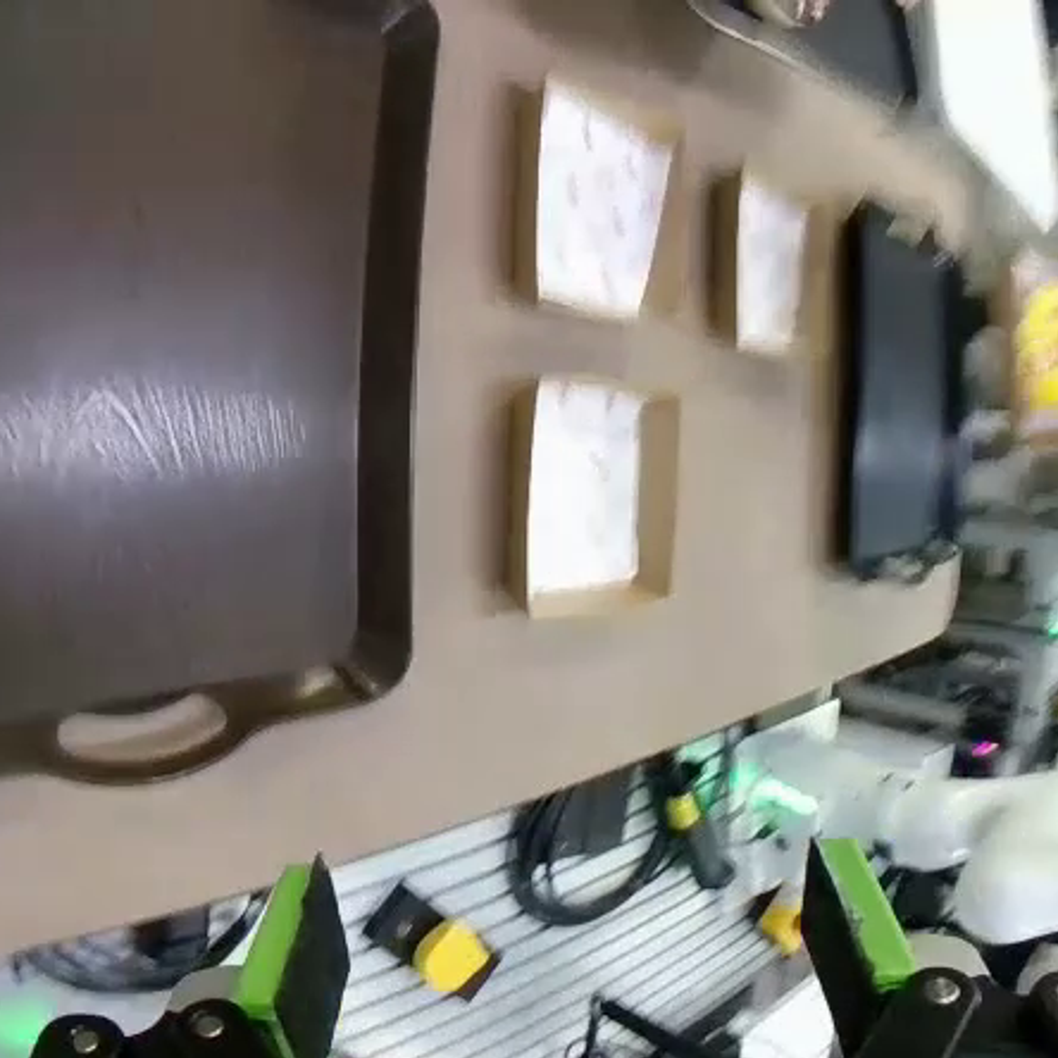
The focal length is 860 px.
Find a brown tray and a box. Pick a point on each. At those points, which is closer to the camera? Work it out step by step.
Brown tray: pixel (137, 215), depth ~ 32.4 cm
Box: pixel (592, 442), depth ~ 55.9 cm
Comparison: 32.4 < 55.9
Closer: brown tray
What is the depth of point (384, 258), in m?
0.413
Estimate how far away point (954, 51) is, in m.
0.933
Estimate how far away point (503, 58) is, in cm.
46.1
